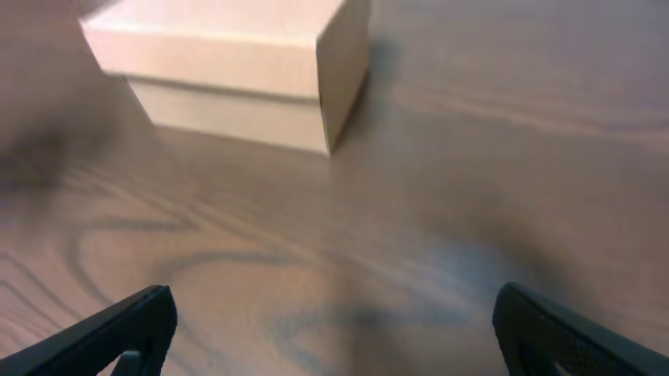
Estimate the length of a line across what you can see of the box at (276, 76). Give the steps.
Real span ≈ 21.3 cm
Endpoints: (124, 76), (364, 76)
Span in pixels = 364 − 124 = 240 px
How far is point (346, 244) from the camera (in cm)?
23.8
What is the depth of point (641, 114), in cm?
28.9
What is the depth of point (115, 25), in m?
0.25
